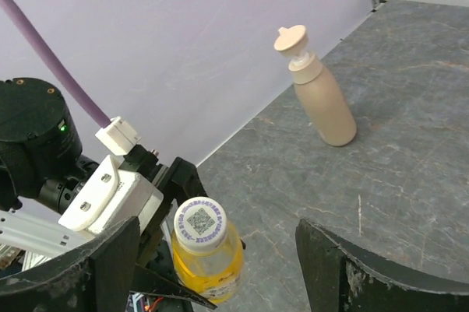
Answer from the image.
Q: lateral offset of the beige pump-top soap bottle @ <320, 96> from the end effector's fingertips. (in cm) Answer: right 15.5
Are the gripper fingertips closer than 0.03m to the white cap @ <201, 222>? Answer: yes
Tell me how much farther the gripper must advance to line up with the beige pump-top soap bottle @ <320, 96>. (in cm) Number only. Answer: 31.2
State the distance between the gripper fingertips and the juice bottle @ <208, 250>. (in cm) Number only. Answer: 2.7
